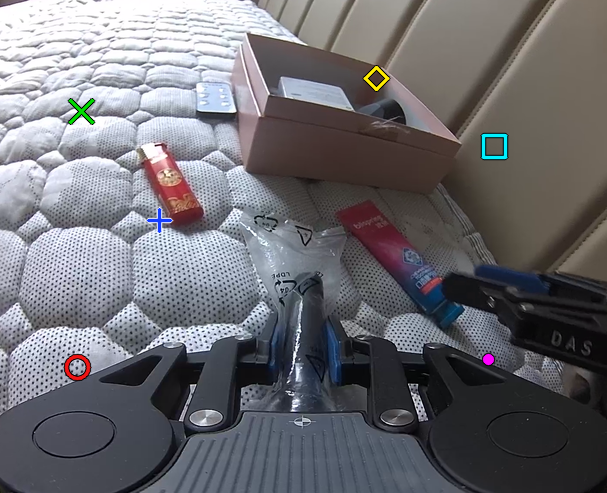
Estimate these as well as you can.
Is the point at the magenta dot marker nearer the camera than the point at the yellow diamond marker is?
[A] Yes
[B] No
[A]
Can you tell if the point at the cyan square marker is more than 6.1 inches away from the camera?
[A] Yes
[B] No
[A]
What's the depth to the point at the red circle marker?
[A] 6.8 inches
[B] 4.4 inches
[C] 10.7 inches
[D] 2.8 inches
[B]
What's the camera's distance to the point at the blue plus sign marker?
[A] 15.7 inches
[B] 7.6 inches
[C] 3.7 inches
[B]
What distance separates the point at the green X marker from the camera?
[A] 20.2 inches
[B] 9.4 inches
[B]
